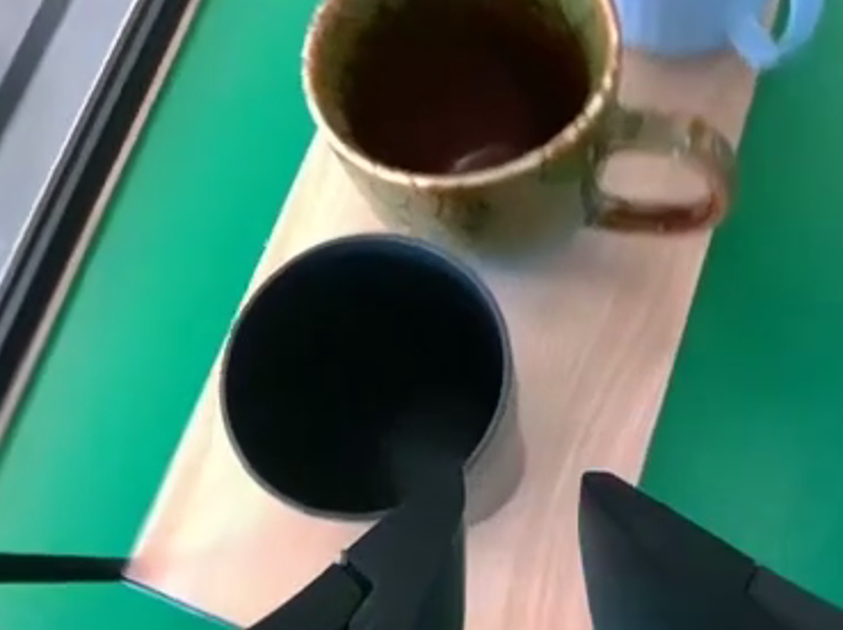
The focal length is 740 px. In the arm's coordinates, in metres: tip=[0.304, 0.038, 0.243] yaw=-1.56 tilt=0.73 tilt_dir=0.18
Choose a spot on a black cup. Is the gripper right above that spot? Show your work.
Black cup: at (366, 377)
Where the gripper would land: (559, 602)
Error right in the picture ≈ -0.065 m
Error up in the picture ≈ 0.077 m
Picture right, in the arm's axes = (cos(yaw), sin(yaw)) = (cos(-1.56), sin(-1.56)) = (0.011, -1.000)
Picture up, in the arm's axes = (-sin(yaw), cos(yaw)) = (1.000, 0.011)
Move = error right × picture right + error up × picture up = -0.065 × (0.011, -1.000) + 0.077 × (1.000, 0.011) = (0.076, 0.066) m
Goal = tip + move = (0.304, 0.038) + (0.076, 0.066) = (0.380, 0.104) m
Distance to move = √(0.076² + 0.066²) = 0.101 m
Lined up (within 0.02 m)? 0.101 ≥ 0.02, so no
